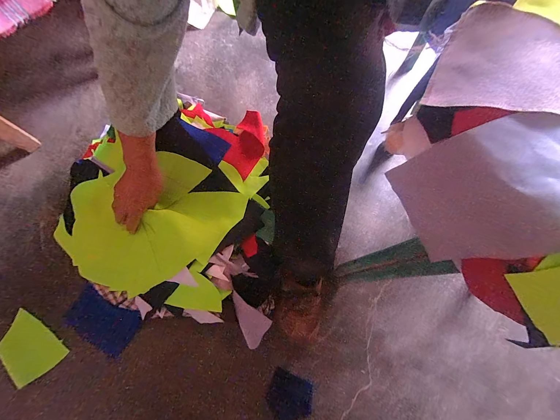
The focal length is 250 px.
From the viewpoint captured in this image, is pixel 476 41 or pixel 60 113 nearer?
pixel 476 41

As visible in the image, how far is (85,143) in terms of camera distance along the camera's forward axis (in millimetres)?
671

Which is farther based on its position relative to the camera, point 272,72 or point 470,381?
point 272,72

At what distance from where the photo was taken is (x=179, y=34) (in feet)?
1.062

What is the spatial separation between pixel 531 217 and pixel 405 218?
466 mm

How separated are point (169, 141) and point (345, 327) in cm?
53.5

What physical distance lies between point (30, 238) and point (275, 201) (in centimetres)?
59.2

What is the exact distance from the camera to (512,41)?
0.197m

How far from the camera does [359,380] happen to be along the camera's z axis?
528 mm

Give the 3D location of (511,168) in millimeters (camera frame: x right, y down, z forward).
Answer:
(157, -28, 172)

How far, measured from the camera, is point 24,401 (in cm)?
48.6

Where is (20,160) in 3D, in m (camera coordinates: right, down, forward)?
(-0.665, -0.128, 0.650)

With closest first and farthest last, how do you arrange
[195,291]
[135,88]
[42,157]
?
1. [135,88]
2. [195,291]
3. [42,157]

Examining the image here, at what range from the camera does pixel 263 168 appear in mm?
566

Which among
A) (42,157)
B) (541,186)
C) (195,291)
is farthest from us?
(42,157)

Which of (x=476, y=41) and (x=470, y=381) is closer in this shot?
(x=476, y=41)

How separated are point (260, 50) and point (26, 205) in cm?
72.7

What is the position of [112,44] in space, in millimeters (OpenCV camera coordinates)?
(-193, -190, 292)

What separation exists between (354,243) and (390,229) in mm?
98

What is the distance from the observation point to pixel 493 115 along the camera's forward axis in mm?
181

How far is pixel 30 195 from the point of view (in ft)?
2.050

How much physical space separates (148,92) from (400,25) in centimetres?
36.0

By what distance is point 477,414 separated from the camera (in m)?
0.505
